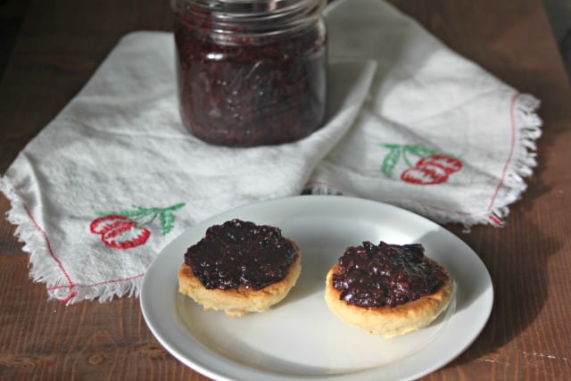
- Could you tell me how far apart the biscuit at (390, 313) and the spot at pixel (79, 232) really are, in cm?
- ~21.0cm.
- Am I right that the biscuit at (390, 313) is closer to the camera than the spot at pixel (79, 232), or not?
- Yes.
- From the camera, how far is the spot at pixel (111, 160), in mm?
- ~839mm.
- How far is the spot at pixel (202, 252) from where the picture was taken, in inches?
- ~27.2in.
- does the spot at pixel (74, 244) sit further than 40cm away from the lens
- Yes.
